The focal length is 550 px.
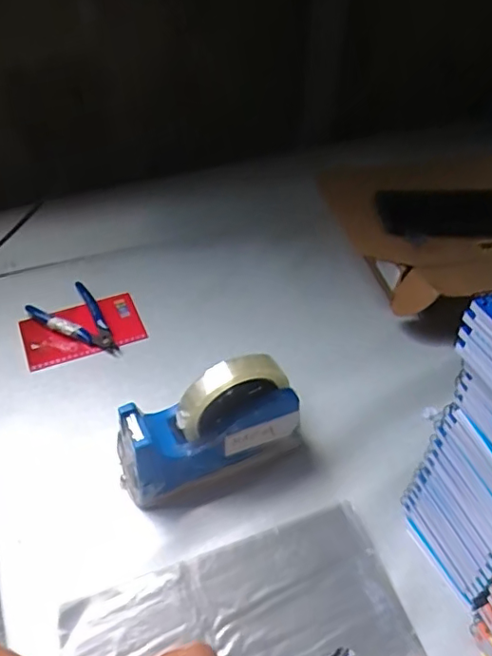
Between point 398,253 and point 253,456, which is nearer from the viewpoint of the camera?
point 253,456

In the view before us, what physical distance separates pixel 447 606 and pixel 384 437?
154mm

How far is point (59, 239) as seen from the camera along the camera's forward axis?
697mm

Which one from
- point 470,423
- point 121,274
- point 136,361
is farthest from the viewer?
point 121,274

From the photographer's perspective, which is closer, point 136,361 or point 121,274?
point 136,361

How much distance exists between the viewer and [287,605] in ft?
1.421

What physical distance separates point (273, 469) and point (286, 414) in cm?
6.0

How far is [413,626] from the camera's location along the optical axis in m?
0.428

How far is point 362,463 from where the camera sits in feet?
1.716

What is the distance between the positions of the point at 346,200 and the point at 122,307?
33.1cm

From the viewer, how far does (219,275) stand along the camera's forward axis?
66.7 centimetres

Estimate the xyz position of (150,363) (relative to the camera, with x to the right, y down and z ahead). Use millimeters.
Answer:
(-103, 39, 596)

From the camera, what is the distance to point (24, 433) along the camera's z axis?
0.546 meters

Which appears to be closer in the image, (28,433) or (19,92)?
(28,433)

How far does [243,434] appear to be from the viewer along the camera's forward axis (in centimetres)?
48.2

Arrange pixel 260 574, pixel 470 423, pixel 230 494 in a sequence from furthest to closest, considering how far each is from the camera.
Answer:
pixel 230 494 → pixel 260 574 → pixel 470 423

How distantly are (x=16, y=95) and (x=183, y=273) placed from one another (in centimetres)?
39.5

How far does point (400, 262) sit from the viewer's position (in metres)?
0.636

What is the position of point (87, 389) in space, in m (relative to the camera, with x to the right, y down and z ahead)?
(-0.167, 0.065, 0.580)

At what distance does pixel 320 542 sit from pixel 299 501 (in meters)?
0.040

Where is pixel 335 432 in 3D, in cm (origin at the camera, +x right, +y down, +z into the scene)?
(8.9, 10.3, 54.8)

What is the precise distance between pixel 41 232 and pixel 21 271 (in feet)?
0.182

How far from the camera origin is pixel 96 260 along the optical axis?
70.4 cm
